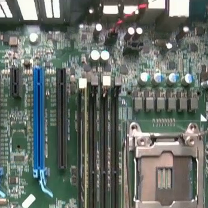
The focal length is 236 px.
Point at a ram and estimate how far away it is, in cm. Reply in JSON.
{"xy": [84, 147], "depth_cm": 21.8}
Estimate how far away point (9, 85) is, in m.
0.218
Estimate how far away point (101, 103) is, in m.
0.217
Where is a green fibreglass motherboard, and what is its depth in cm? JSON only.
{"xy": [21, 142], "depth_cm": 21.9}
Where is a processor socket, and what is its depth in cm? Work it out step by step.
Pixel: (165, 177)
Opposite edges: (124, 177), (203, 176)
Span in pixels = √((203 - 124)² + (177 - 176)²) = 79 px
Actual span ≈ 7.7 cm
Depth = focal length × actual span / span in pixels = 236 × 7.7 / 79 = 23.0 cm
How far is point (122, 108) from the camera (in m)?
0.221
